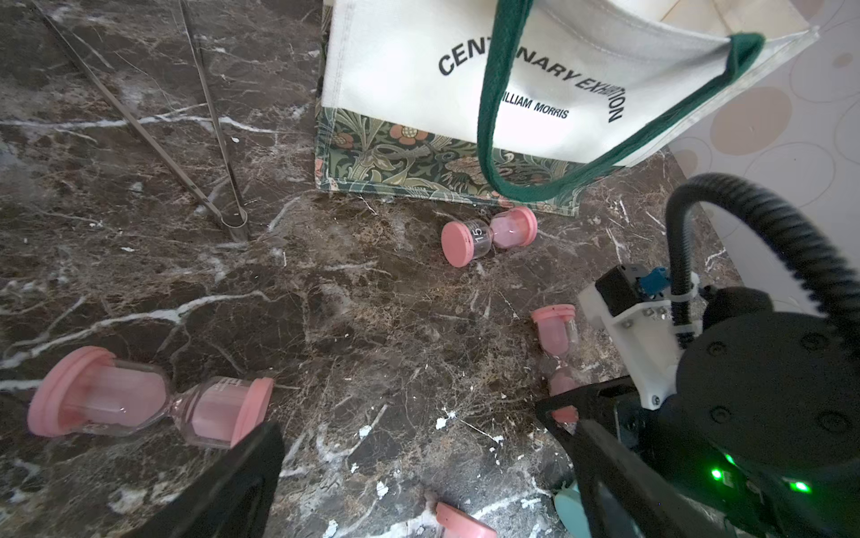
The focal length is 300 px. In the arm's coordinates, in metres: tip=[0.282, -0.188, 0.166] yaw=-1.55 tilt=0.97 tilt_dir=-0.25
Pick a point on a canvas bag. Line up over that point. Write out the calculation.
Canvas bag: at (601, 75)
Spot straight below the gripper: (351, 429)
Gap right in the image ≈ 0.122 m
Gap up in the image ≈ 0.205 m
Image right, in the arm's axes = (cos(yaw), sin(yaw)) = (cos(-1.55), sin(-1.55)) = (0.021, -1.000)
Image up, in the arm's axes = (-sin(yaw), cos(yaw)) = (1.000, 0.021)
Move = gap right × image right + gap up × image up = 0.122 × (0.021, -1.000) + 0.205 × (1.000, 0.021) = (0.208, -0.118) m
Target = tip + move = (0.282, -0.188) + (0.208, -0.118) = (0.490, -0.306) m
Distance to move = √(0.208² + (-0.118)²) = 0.239 m
Already lined up (within 0.02 m)? 0.239 ≥ 0.02, so no
